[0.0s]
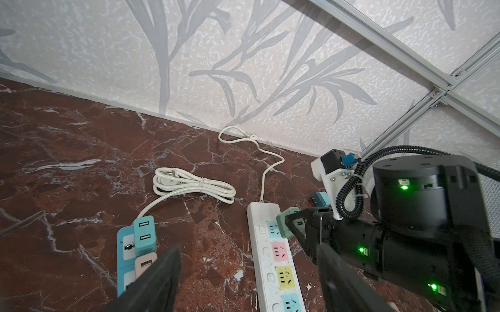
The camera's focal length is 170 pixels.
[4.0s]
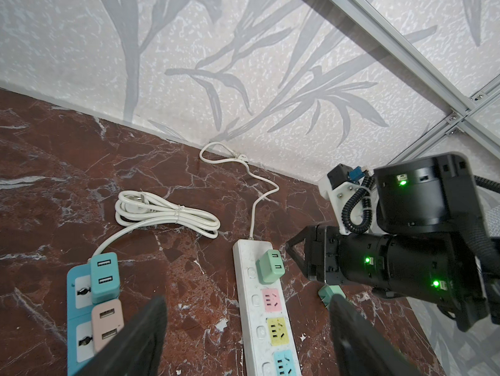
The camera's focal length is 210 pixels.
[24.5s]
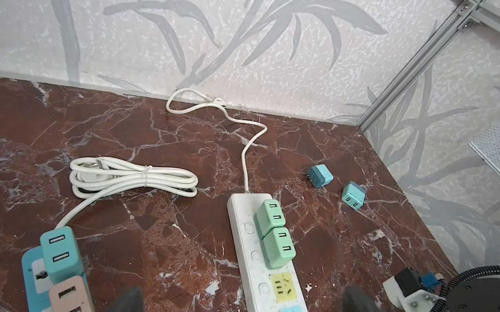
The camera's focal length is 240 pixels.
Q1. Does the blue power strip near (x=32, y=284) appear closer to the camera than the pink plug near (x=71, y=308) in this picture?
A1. no

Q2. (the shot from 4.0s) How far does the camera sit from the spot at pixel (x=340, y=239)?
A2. Close to 10.5 inches.

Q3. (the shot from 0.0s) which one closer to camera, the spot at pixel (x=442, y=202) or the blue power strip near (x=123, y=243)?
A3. It looks like the spot at pixel (x=442, y=202) is nearer.

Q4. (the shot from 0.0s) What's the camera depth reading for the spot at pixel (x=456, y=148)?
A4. Roughly 21.1 inches from the viewpoint.

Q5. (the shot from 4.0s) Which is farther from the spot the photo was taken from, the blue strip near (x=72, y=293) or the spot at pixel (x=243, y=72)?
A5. the spot at pixel (x=243, y=72)

